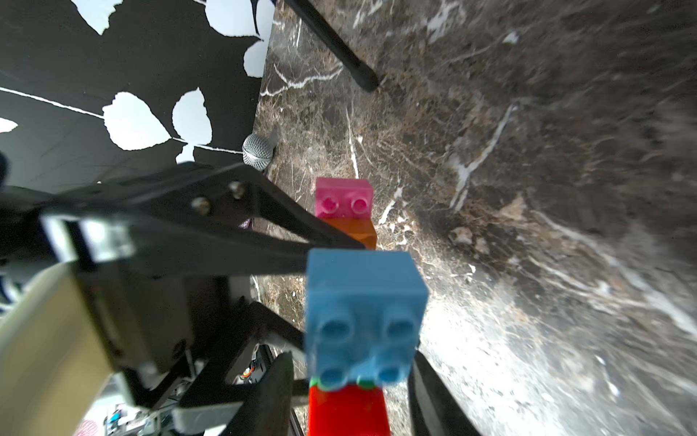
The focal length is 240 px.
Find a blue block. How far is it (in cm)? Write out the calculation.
Pixel: (366, 286)
Opposite edges: (305, 318), (421, 322)
Size in pixels = √((421 - 305)² + (322 - 318)²) = 116 px
Actual size ≈ 3.0 cm
Distance from the camera = focal length × actual size / size in pixels = 240 × 3.0 / 116 = 6.2 cm
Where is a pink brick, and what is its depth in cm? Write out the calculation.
Pixel: (342, 196)
Opposite edges: (315, 197), (372, 199)
Size in pixels = √((372 - 315)² + (199 - 197)²) = 57 px
Actual size ≈ 3.2 cm
Distance from the camera = focal length × actual size / size in pixels = 240 × 3.2 / 57 = 13.5 cm
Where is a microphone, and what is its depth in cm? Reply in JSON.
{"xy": [257, 149], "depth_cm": 40.3}
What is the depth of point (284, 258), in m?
0.09
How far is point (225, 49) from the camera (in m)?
0.49
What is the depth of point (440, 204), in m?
0.19
